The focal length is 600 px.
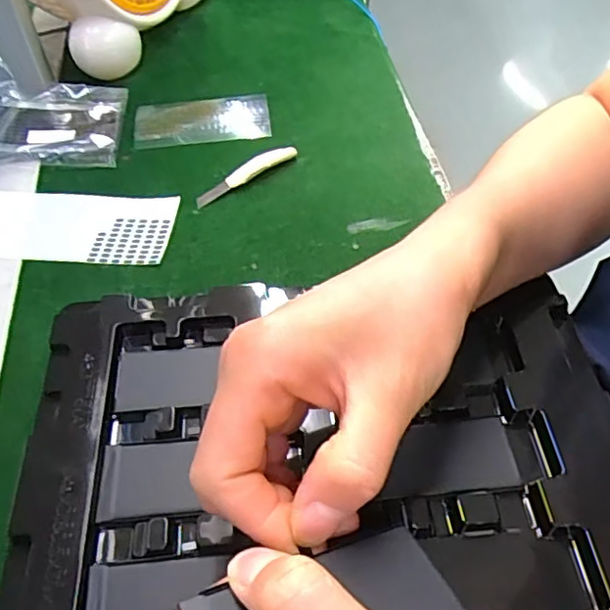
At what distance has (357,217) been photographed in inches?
16.44

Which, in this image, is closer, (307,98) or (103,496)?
(103,496)

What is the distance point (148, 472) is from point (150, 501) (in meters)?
0.01

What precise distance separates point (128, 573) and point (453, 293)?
173 mm

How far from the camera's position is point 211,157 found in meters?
0.46

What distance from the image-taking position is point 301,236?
15.94 inches

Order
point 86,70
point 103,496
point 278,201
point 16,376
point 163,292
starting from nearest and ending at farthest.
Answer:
point 103,496 → point 16,376 → point 163,292 → point 278,201 → point 86,70

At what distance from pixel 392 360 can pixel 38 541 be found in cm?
17.2

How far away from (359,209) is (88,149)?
8.46 inches

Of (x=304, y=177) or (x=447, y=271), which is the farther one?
(x=304, y=177)

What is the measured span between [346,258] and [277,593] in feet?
0.89

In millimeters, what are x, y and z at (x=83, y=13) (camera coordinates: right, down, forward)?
(-182, -239, 499)

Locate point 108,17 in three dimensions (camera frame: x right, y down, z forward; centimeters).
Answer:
(-16.2, -23.6, 50.0)

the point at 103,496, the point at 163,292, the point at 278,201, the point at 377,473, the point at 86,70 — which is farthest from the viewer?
the point at 86,70

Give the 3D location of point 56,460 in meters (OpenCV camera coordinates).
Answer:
(-0.115, 0.072, 0.269)

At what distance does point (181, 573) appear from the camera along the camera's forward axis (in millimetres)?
241

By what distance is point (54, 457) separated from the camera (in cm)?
27.1

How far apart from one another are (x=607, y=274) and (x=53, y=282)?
35.1 cm

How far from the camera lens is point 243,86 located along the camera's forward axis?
52.1 centimetres

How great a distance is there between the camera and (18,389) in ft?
1.10

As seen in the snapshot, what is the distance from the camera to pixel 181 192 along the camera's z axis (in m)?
0.43

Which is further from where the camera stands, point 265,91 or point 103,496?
point 265,91

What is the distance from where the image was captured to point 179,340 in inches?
12.37
